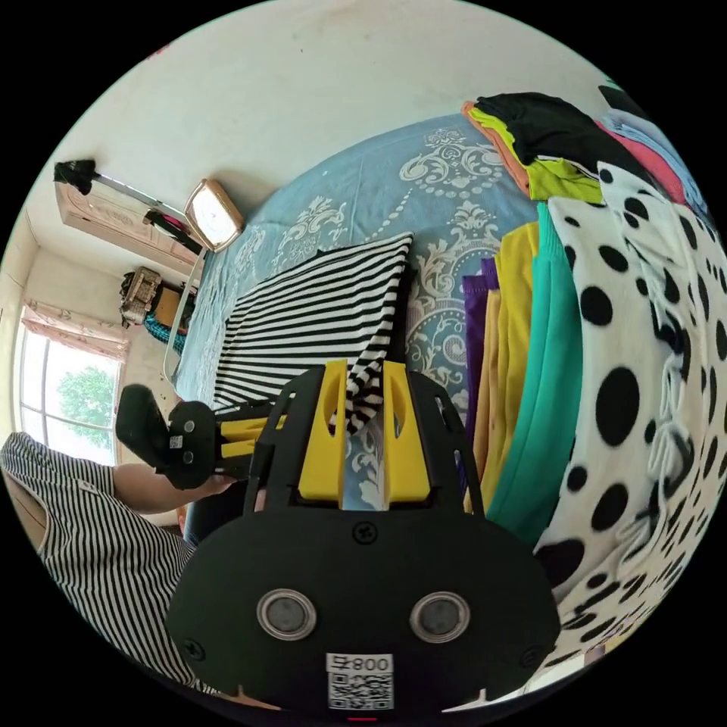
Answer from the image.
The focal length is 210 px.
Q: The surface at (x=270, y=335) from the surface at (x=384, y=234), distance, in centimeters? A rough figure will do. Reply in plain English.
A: The straight-line distance between the surface at (x=270, y=335) and the surface at (x=384, y=234) is 31 cm.
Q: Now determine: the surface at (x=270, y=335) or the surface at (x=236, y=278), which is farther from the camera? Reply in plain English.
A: Seen from the camera, of the surface at (x=270, y=335) and the surface at (x=236, y=278) the further one is the surface at (x=236, y=278).
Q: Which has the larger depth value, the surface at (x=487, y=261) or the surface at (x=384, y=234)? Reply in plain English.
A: Between the surface at (x=487, y=261) and the surface at (x=384, y=234), the greater distance from the camera belongs to the surface at (x=384, y=234).
